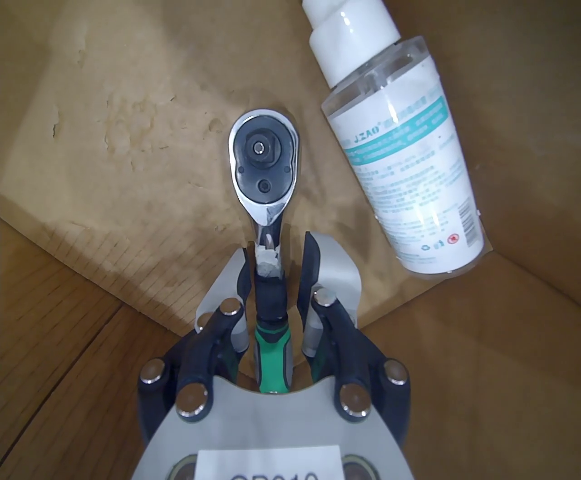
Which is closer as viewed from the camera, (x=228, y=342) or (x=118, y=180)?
(x=228, y=342)

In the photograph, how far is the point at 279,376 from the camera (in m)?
0.120

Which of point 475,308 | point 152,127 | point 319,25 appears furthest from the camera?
point 475,308

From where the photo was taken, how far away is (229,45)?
0.087 m

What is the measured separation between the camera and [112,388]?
122mm

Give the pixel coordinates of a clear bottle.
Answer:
(399, 159)

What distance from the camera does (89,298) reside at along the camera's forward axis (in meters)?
0.139

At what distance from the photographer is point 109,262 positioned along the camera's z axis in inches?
5.43

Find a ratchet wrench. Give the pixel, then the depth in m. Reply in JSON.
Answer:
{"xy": [263, 159], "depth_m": 0.089}

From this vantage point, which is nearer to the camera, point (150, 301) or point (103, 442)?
point (103, 442)

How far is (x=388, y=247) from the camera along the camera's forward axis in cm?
13.8

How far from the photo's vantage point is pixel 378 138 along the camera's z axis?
0.249ft

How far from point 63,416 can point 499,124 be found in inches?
8.89

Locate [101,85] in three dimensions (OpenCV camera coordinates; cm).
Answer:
(-8.1, -7.1, 9.2)

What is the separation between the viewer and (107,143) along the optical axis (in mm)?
104

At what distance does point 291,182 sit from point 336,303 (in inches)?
2.08

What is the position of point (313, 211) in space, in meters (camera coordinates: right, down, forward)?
(0.018, -0.016, 0.125)

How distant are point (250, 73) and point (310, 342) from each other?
0.117m

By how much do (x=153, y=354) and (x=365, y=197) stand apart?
6.78 inches
